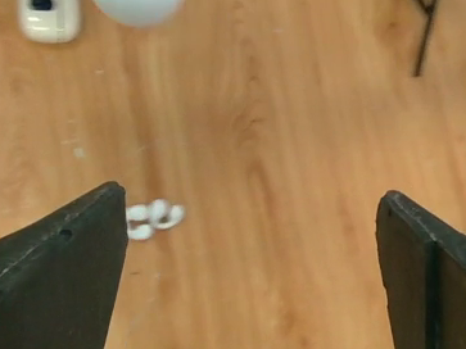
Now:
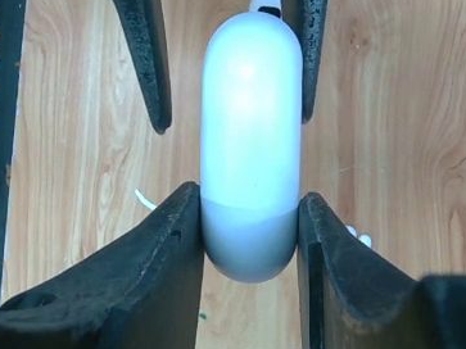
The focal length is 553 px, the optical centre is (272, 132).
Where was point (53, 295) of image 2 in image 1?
on the gripper
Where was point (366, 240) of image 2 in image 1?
[178, 209]
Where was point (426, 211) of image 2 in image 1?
[228, 173]
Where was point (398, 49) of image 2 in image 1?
[176, 29]
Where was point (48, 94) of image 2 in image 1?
out of view
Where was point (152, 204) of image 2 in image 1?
out of view
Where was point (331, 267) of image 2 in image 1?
on the gripper
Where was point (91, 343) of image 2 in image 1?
on the gripper
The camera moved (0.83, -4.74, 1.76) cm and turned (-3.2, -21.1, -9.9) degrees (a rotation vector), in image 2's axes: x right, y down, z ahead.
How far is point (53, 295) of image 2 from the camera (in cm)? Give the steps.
Same point in image 1: it moves with the camera, so can't triangulate
Depth by eye ≈ 7.9 cm
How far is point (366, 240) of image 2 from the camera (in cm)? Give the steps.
Same point in image 1: (178, 209)
Lens distortion: small
With the camera's turn undone = (178, 209) rotated by (3.2, 21.1, 9.9) degrees = (374, 178)
Disparity in y = 178 − 240 = -62 px
Pixels from centre = 178 − 132 = 46 px
Depth = (focal length × move down − pixels from centre × move ahead) ÷ disparity = (553 × (-4.74) − 46 × 1.76) ÷ (-62) = (-2621.22 − 80.96) ÷ (-62) = -2702.18 ÷ (-62) = 43.6 cm
